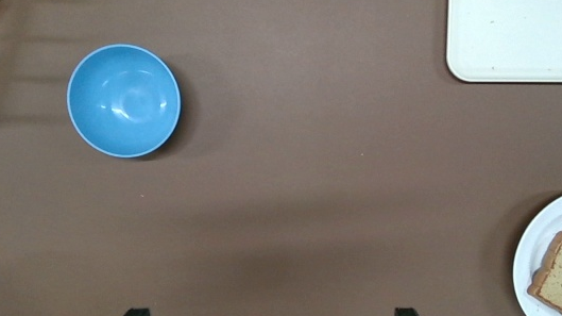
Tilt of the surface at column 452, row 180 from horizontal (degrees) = 0
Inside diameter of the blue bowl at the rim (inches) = 4.6
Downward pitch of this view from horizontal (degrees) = 85
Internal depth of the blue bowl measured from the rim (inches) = 1.7
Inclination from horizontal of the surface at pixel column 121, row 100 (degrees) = 15
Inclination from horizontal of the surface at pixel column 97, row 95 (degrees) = 44
